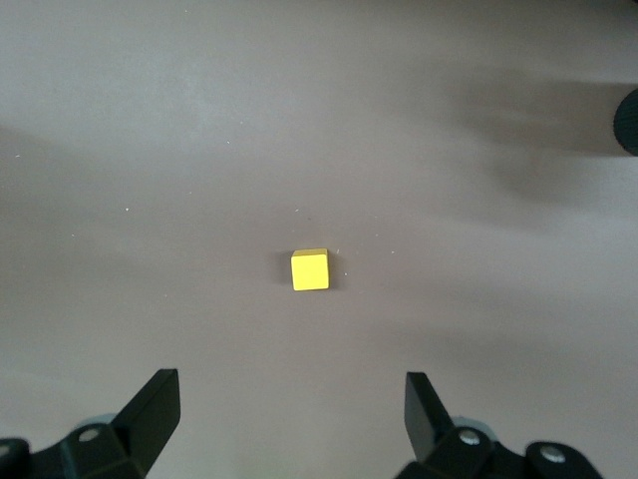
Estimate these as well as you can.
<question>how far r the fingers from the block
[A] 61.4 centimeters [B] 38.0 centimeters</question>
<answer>B</answer>
